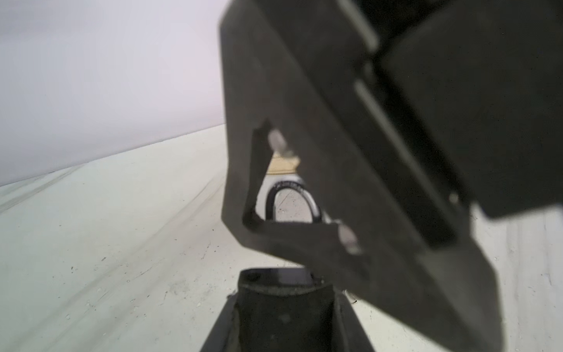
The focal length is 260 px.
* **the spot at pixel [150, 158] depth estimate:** 49.6 cm
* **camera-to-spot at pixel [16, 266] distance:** 34.3 cm
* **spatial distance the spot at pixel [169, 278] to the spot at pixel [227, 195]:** 29.2 cm
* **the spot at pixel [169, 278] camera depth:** 33.0 cm
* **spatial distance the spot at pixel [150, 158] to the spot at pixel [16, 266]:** 22.3 cm
